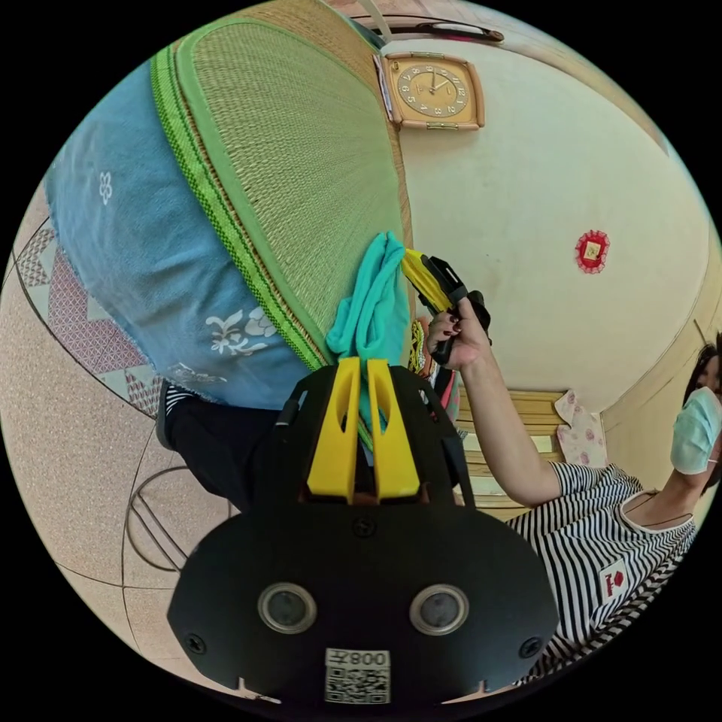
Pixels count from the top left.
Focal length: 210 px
<question>Could you work out the distance between pixel (524,387) and pixel (244,195) (cm)? Reply in plain English.</question>
<answer>The segment joining pixel (524,387) and pixel (244,195) has a length of 284.6 cm.</answer>
<question>Checking: how far is pixel (232,432) from pixel (256,302) (cm)? Reply in plain English.</question>
<answer>Measured in 3D, the distance from pixel (232,432) to pixel (256,302) is 28.8 cm.</answer>
<question>Pixel (232,432) or pixel (383,184), which one's closer? Reply in plain English.</question>
<answer>The nearer to the camera, of pixel (383,184) and pixel (232,432), is pixel (232,432).</answer>
<question>Of the two, pixel (320,335) and pixel (256,302), which is closest to the camera? Reply in plain English.</question>
<answer>From the camera's viewpoint, the closer of pixel (320,335) and pixel (256,302) is pixel (256,302).</answer>
<question>Tell me the distance between the camera and pixel (524,387). Report lengths in cm. Reply in plain English.</question>
<answer>Pixel (524,387) appears at a camera distance of 209.4 cm.</answer>
